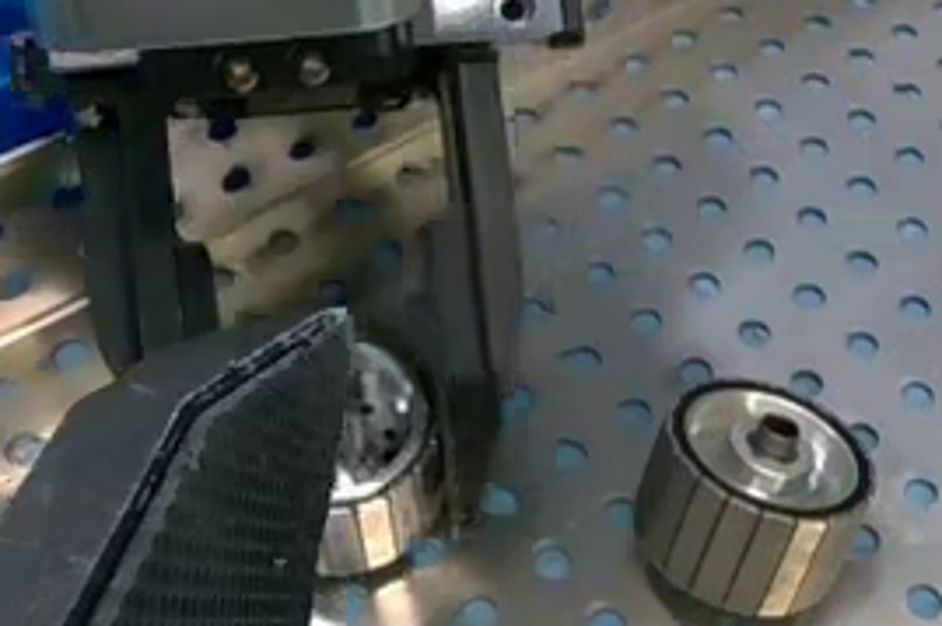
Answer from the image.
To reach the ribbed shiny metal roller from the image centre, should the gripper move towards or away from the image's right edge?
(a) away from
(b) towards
b
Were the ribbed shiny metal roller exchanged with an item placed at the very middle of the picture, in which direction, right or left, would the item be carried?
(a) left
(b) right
b
